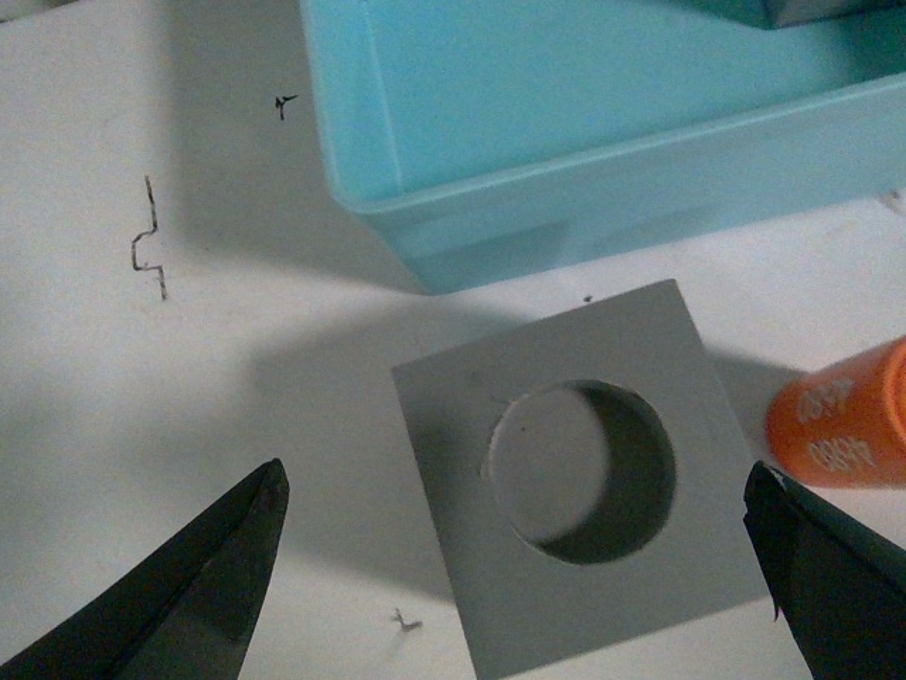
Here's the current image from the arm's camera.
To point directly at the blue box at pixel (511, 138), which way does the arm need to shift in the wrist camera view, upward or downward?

up

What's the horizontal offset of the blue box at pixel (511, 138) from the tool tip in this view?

right: 2.0 centimeters

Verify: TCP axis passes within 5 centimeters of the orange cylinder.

no

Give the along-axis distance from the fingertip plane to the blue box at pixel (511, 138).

20.8 centimeters

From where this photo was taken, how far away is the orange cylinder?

17.4 centimeters

